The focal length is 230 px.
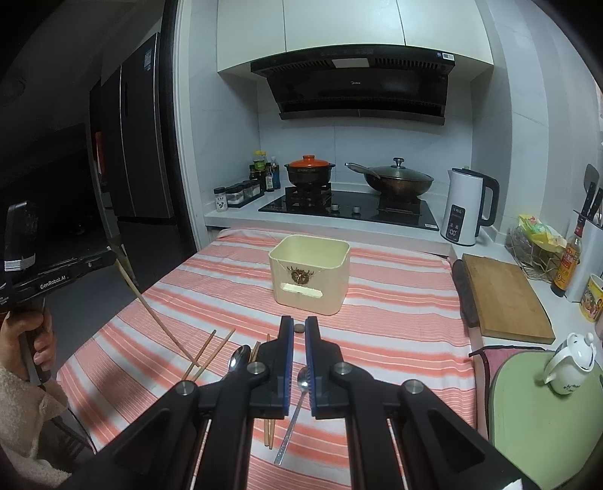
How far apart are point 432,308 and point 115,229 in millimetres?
2982

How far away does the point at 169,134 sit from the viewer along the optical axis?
78.0cm

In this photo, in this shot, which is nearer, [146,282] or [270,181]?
[270,181]

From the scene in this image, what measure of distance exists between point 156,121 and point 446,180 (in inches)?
59.61

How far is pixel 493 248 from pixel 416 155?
2.236 ft

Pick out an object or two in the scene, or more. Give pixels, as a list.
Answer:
- wooden chopstick [154,316]

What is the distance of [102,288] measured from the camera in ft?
6.174

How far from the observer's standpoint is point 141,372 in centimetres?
35.4

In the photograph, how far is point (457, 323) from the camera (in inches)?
16.36

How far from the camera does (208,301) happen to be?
1.827 ft

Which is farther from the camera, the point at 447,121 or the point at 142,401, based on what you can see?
the point at 447,121

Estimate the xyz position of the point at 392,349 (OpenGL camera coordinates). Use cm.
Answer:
(18.2, -17.2, -39.6)

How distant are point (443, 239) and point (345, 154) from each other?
0.771 metres

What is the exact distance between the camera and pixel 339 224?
81.8 centimetres

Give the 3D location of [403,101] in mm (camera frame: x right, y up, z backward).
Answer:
(501, 751, -815)

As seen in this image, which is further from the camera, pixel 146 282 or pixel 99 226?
pixel 99 226

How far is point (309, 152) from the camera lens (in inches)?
49.64

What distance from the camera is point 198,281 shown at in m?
0.640
